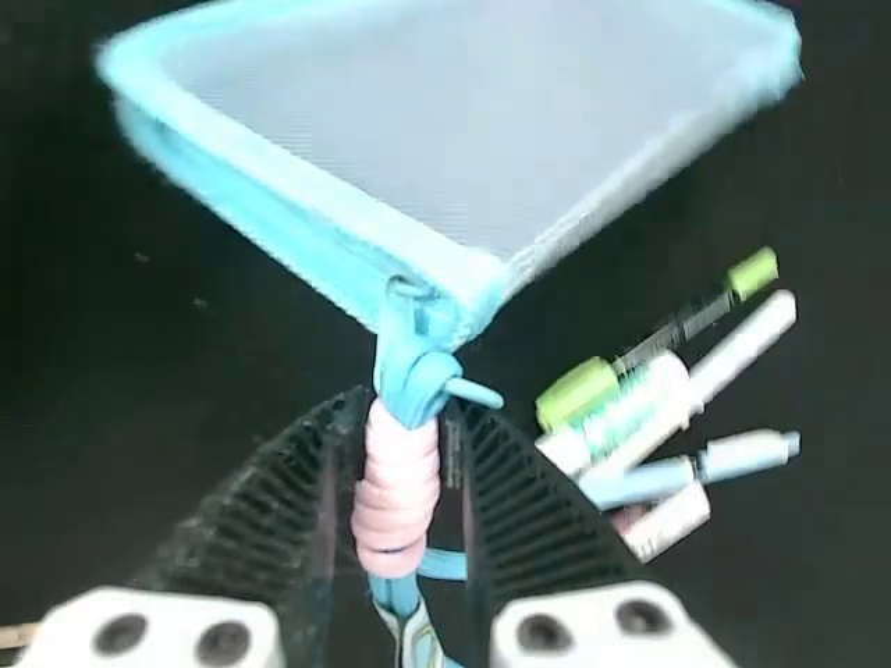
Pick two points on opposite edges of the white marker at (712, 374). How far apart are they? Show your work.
Physical size ≈ 12.9 cm
Endpoints: (607, 476), (793, 297)
Size in the image = √((793 − 607)² + (476 − 297)²) = 258 px
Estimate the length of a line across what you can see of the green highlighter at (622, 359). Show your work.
Physical size ≈ 14.3 cm
Endpoints: (538, 419), (774, 254)
Size in the image = √((774 − 538)² + (419 − 254)²) = 288 px
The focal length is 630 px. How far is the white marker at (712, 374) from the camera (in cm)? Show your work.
Distance = focal length × physical size ÷ size in the image = 630 × 12.9 ÷ 258 = 31.5 cm
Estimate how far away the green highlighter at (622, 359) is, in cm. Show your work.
Distance = focal length × physical size ÷ size in the image = 630 × 14.3 ÷ 288 = 31.3 cm
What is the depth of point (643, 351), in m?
0.298
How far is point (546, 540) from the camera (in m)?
0.095
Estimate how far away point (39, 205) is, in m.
0.235
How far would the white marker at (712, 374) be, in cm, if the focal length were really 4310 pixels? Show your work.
Distance = focal length × physical size ÷ size in the image = 4310 × 12.9 ÷ 258 = 215.5 cm
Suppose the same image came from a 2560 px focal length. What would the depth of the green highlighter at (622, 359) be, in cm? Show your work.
Distance = focal length × physical size ÷ size in the image = 2560 × 14.3 ÷ 288 = 127.1 cm
